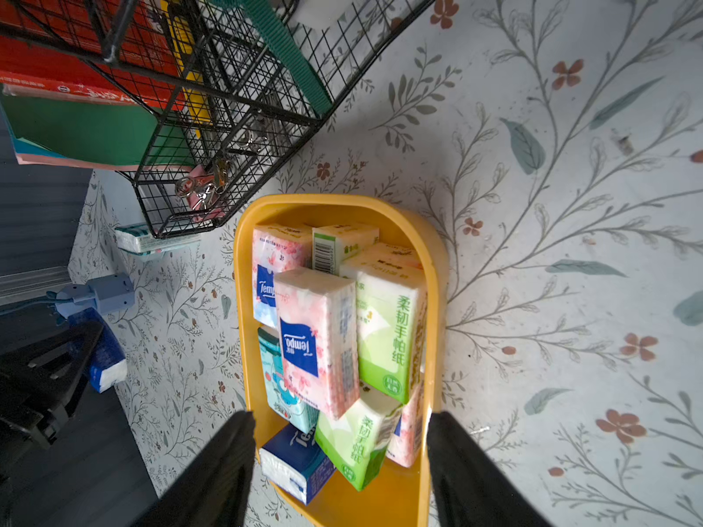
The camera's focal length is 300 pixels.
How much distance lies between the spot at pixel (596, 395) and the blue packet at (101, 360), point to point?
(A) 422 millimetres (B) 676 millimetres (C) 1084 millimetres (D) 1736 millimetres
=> A
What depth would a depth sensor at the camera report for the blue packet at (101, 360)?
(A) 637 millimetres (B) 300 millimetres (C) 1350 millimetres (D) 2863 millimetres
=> B
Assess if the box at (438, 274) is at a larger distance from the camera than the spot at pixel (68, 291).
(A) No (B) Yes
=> A
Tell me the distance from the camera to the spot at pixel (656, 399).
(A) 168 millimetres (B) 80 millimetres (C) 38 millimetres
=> A
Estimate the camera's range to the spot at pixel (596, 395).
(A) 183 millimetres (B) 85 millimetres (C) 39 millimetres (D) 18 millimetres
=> A
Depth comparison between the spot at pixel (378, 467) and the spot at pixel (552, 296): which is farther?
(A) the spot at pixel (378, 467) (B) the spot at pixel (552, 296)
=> A
